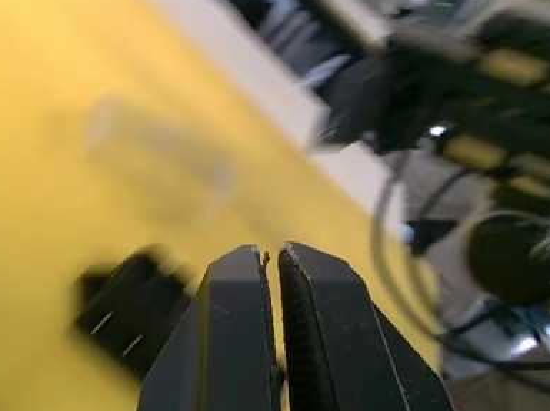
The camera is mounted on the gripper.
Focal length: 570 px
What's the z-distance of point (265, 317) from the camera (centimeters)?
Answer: ~7.1 centimeters
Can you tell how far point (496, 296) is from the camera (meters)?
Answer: ~0.399 meters
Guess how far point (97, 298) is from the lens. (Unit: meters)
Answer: ~0.225 meters
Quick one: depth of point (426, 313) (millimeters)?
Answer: ~478 millimeters
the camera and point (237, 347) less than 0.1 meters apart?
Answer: yes
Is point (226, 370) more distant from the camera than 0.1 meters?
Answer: no
